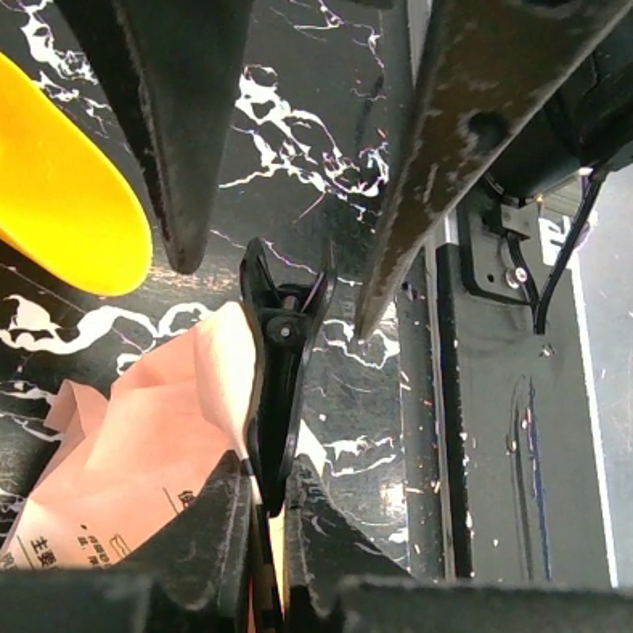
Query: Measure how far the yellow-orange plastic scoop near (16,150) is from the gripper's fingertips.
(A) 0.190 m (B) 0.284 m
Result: A
